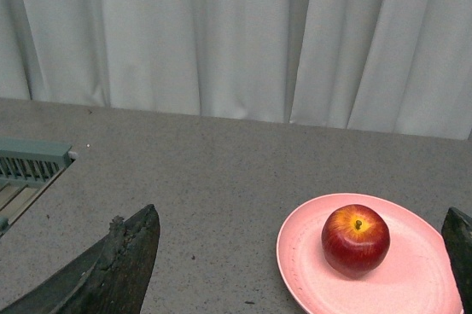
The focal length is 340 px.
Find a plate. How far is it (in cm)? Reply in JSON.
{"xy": [404, 305], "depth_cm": 38.9}
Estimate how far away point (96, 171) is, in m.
0.578
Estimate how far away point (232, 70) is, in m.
0.710
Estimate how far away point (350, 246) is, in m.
0.383
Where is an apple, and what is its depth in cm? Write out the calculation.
Position in the image: (355, 231)
Opposite edges: (330, 215), (379, 264)
Apparent size = sqrt((379 - 330)^2 + (264 - 215)^2) = 69 px
Physical size: about 7.8 cm
Distance = focal length * physical size / apparent size = 340 * 7.8 / 69 = 38.4 cm
